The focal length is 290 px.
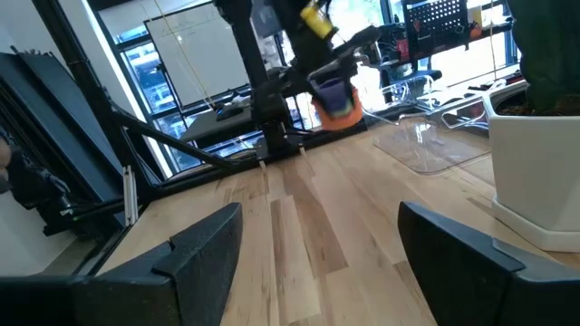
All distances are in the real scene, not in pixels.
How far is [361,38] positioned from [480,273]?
1.302 ft

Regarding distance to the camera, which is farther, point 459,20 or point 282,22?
point 459,20

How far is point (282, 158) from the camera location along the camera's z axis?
2.488 ft

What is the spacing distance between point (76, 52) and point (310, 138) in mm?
562

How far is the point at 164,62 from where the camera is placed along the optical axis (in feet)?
10.838

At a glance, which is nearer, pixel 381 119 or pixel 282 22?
pixel 282 22

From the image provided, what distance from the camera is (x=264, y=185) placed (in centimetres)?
63.9

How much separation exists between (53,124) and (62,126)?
109 mm

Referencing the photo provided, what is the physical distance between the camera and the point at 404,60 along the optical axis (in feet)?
8.326

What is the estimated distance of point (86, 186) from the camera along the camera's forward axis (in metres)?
2.636

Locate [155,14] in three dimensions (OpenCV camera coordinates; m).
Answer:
(-1.596, -1.720, 3.319)

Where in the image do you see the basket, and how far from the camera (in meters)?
(421, 144), 0.581 meters

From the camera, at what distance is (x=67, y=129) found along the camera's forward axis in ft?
8.834

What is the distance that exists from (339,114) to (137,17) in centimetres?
386.7

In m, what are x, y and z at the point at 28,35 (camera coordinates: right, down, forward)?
(-2.556, -1.236, 2.789)

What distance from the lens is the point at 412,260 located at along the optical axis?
9.6cm

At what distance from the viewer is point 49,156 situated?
8.277 ft

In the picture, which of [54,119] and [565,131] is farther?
[54,119]
